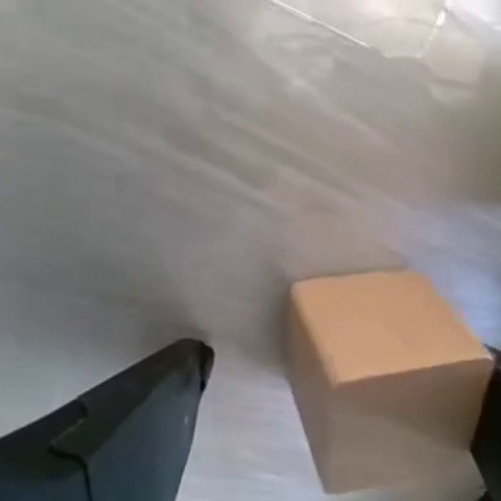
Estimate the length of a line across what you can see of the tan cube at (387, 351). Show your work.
True span: about 4.2 cm
Opposite edges: (377, 272), (406, 482)
Apparent span = sqrt((406 - 377)^2 + (482 - 272)^2) = 212 px
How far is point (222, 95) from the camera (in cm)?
8.5
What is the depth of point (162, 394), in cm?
7.9
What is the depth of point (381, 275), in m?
0.11
